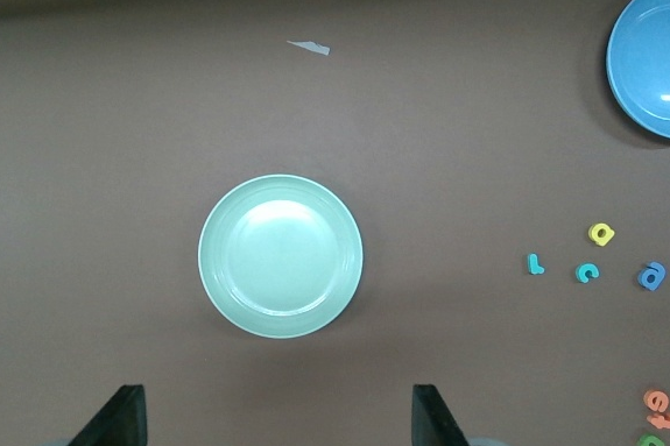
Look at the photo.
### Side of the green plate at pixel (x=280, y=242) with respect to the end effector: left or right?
Left.

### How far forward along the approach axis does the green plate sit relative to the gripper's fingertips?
40.1 cm.

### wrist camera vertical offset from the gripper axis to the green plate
0.4 cm up.

